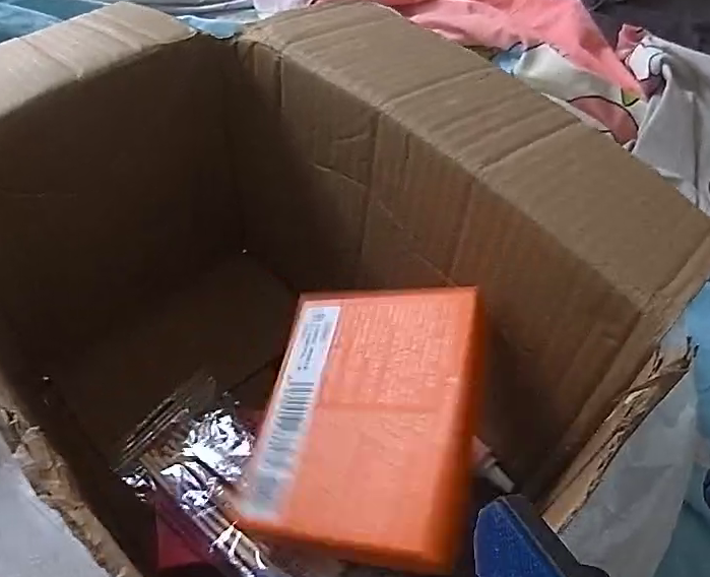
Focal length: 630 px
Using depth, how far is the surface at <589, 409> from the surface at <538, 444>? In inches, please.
Around 1.6 in, point to point.

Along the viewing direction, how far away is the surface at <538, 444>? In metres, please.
The camera is 0.255 m from the surface at <538, 444>.

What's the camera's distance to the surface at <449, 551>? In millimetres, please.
I'd estimate 184 mm.

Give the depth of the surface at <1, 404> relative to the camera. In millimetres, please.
Its depth is about 145 mm.

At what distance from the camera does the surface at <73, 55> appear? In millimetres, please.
262 mm or so.

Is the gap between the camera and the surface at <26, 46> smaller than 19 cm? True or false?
False

